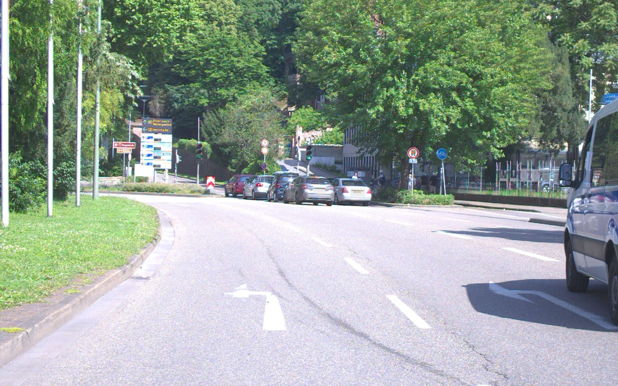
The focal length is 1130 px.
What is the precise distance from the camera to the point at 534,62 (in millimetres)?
62186

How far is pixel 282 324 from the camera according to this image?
11353 mm

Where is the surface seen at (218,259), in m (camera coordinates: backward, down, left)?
(-19.48, 1.14, 1.57)

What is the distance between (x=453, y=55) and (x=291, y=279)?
43740mm

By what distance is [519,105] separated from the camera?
61495 millimetres

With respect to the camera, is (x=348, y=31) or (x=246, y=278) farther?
(x=348, y=31)

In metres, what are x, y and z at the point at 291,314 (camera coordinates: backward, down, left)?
(-12.11, 1.30, 0.19)

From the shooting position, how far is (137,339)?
1039 cm

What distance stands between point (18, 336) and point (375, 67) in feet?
162

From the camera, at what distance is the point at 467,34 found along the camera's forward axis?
63377 mm

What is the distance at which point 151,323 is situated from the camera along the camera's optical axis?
1135cm

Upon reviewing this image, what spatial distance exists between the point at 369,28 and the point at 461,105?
7.24 meters

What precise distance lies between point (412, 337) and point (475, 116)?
164ft

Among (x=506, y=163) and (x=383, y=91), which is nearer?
(x=383, y=91)

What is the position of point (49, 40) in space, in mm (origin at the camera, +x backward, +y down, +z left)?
(-26994, -3642, 6213)

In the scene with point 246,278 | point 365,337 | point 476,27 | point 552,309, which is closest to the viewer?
point 365,337

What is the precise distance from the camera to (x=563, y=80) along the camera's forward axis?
228ft

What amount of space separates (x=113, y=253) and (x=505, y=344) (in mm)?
8888

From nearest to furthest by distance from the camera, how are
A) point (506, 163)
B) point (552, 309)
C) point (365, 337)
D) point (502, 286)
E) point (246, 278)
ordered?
point (365, 337)
point (552, 309)
point (502, 286)
point (246, 278)
point (506, 163)

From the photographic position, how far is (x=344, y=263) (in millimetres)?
18846

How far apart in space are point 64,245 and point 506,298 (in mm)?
8372

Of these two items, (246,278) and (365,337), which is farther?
(246,278)

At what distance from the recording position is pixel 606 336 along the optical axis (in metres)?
10.4
